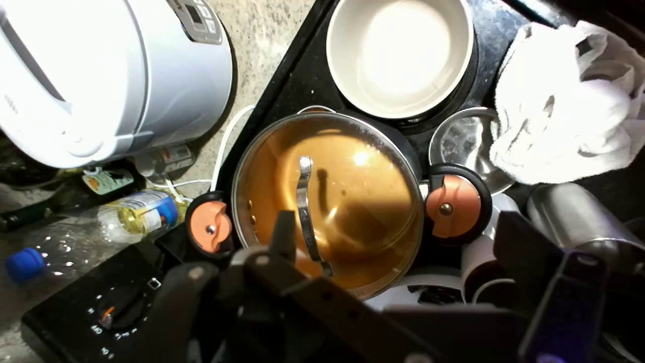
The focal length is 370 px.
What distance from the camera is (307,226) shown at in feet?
1.236

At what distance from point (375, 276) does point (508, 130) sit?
0.222 metres

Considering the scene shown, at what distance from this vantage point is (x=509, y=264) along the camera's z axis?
14.7 centimetres

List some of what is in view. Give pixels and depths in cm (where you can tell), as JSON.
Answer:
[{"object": "clear round glass lid", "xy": [338, 198]}, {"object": "orange-and-black side handles", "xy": [455, 204], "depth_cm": 36.5}]

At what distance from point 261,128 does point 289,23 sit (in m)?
0.163

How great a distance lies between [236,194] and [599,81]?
15.60 inches

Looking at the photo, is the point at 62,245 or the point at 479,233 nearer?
the point at 479,233

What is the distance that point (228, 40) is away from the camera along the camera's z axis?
1.968ft

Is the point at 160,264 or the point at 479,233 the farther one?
the point at 160,264

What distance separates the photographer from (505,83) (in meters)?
0.375

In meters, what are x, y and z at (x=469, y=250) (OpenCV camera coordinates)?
(0.145, 0.069, 0.371)

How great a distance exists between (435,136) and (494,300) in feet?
0.712

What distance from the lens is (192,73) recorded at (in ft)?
1.640

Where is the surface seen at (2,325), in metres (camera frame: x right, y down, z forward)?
(-0.737, 0.327, 0.847)

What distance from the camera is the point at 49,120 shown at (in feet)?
1.478

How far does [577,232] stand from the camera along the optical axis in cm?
31.9

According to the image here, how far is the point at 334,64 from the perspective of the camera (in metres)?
0.432

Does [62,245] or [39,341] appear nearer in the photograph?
[39,341]
